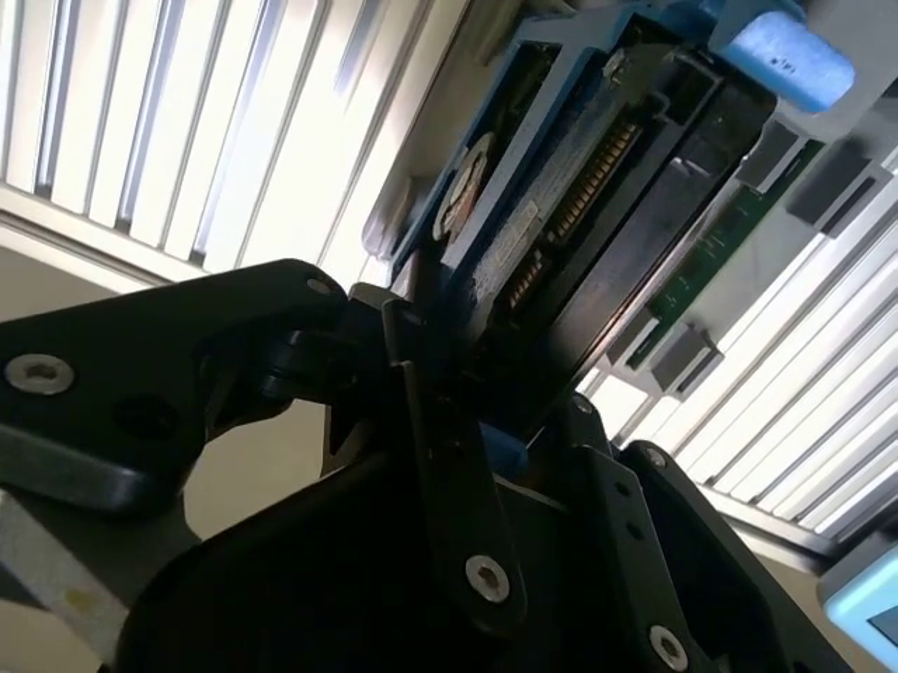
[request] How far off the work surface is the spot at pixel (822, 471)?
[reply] ~0 millimeters
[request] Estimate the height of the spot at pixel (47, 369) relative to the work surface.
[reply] ~227 millimeters
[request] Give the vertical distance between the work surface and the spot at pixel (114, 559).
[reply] ~244 millimeters
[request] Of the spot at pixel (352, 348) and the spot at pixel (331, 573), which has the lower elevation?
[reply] the spot at pixel (352, 348)
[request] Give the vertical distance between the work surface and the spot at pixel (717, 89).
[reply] ~179 millimeters
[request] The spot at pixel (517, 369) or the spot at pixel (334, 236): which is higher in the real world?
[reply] the spot at pixel (517, 369)
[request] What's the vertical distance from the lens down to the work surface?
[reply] ~281 millimeters
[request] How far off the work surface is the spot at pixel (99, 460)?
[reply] ~237 millimeters
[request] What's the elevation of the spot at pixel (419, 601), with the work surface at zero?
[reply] ~241 millimeters
